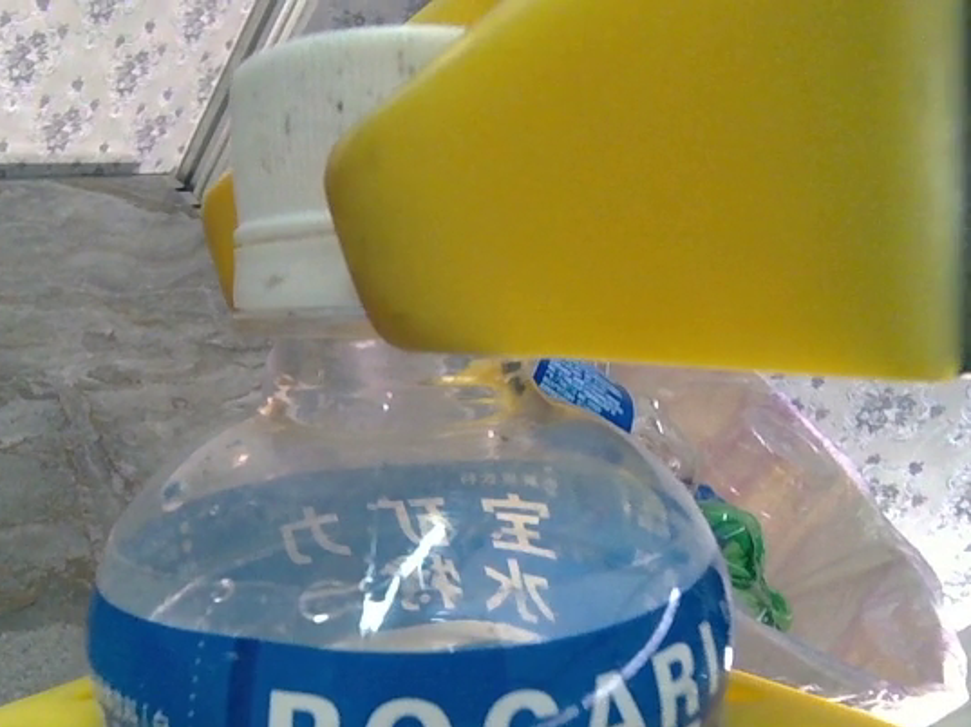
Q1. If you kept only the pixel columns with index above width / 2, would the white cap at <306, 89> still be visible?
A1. no

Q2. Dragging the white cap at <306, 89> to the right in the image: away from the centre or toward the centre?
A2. toward the centre

